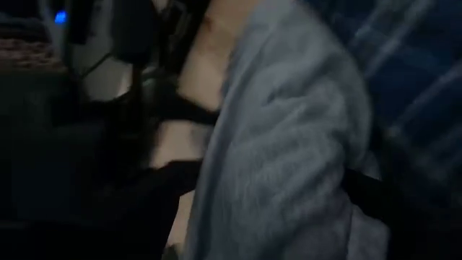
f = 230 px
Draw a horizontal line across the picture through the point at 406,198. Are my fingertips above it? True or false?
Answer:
true
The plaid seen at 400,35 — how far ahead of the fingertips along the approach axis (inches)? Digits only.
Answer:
2.6
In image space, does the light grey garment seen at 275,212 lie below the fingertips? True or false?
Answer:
true
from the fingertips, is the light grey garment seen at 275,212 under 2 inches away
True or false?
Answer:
true
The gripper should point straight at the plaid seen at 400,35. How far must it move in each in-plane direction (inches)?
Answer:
right by 3.8 and up by 2.4
